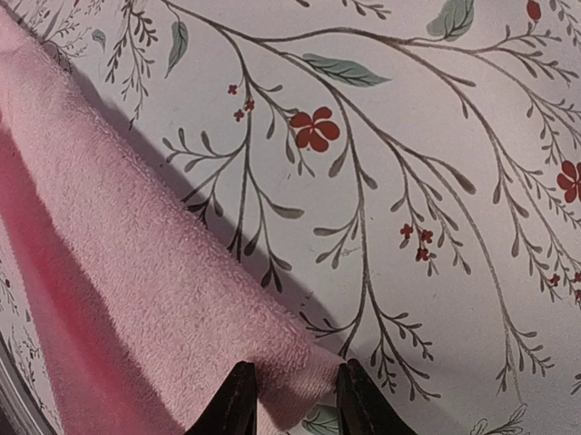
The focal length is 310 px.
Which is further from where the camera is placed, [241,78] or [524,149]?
[241,78]

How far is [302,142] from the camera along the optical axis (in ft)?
0.322

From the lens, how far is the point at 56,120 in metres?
0.119

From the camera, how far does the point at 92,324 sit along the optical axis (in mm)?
120

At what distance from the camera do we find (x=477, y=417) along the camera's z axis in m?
0.082

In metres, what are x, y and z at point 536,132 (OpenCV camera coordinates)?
(0.078, -0.026, 0.075)

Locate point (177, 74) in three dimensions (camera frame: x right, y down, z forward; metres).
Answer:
(-0.047, -0.058, 0.112)

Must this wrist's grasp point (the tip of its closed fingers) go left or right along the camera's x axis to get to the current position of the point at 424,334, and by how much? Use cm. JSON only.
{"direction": "right", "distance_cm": 4.1}

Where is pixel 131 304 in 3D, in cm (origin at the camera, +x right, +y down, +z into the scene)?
(-6.6, 3.6, 11.1)

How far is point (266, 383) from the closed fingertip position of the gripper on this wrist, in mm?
11

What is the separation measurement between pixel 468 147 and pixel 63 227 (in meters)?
0.173

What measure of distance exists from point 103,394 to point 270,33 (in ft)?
0.597

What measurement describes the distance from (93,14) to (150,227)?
144 mm

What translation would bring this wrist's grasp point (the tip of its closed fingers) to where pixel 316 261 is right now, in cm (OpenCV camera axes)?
(0.6, -3.8, 0.5)

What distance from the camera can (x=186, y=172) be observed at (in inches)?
4.39

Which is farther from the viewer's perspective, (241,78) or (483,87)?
(241,78)

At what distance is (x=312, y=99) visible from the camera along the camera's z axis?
97 mm

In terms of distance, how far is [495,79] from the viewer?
0.257ft

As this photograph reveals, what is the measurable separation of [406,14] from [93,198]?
14.1cm

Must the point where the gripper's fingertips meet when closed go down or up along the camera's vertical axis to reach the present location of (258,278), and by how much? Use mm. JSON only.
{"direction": "up", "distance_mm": 31}

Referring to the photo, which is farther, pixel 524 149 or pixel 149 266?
pixel 149 266

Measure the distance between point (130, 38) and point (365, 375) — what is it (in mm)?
172

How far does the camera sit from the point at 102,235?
0.374 feet

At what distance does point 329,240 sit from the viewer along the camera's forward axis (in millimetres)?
97

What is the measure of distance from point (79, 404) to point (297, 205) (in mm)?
169
